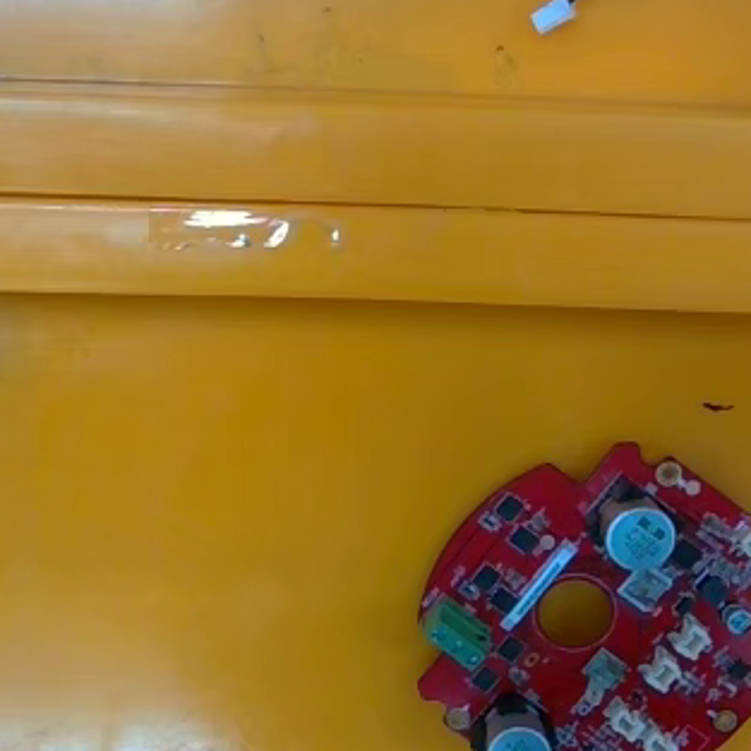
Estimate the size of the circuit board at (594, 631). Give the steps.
True size ≈ 8.9 cm
Opposite edges: (477, 749), (726, 500)
Size in pixels = sqrt((726 - 477)^2 + (749 - 500)^2) = 352 px
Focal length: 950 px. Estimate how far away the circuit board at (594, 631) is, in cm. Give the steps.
Distance = focal length * true size / size in pixels = 950 * 8.9 / 352 = 24.0 cm
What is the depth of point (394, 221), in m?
0.153
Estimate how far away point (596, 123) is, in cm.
14.8
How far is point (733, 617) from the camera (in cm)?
23.7
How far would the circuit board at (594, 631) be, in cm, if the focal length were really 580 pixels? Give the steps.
Distance = focal length * true size / size in pixels = 580 * 8.9 / 352 = 14.7 cm
